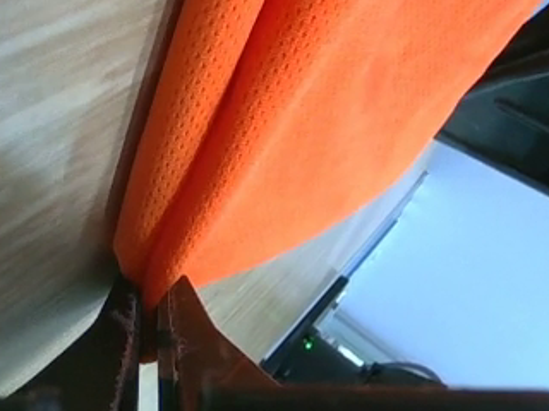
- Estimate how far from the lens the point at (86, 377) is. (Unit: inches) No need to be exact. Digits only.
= 3
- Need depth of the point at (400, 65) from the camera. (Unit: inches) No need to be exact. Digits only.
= 7
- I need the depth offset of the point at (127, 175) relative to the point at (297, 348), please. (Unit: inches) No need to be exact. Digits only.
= -20
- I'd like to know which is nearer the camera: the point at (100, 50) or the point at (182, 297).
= point at (100, 50)
